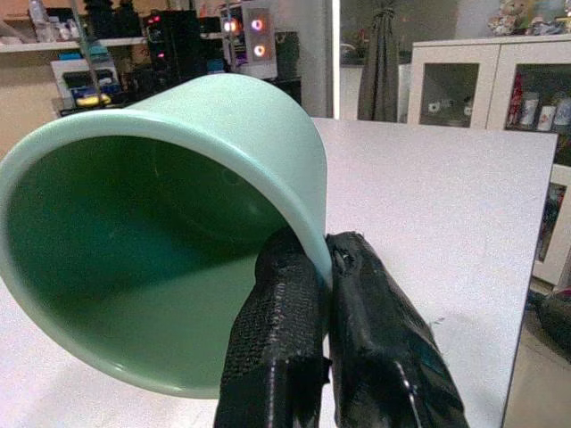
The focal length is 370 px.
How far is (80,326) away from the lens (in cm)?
9.3

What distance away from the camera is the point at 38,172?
79 mm

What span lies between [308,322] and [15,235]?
2.60 inches

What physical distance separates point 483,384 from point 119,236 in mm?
247

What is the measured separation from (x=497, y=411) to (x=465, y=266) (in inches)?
6.30

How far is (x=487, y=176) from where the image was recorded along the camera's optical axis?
557 mm

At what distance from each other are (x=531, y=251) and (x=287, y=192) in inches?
15.55

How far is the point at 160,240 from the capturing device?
13.4 cm

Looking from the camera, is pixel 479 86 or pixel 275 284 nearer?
pixel 275 284

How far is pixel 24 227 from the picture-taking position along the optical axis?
80mm

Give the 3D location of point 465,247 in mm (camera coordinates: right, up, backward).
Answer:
(191, -35, -389)

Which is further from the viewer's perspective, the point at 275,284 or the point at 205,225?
the point at 205,225

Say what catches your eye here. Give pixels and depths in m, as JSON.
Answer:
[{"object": "pale green cup", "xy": [170, 223], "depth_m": 0.141}]

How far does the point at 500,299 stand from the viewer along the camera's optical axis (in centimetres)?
31.3

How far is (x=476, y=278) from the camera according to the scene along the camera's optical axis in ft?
1.117

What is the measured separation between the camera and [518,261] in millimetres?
358

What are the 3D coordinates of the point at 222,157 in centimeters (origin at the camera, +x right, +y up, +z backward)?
(-1.2, 1.1, -6.8)

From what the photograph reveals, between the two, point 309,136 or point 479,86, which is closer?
point 309,136
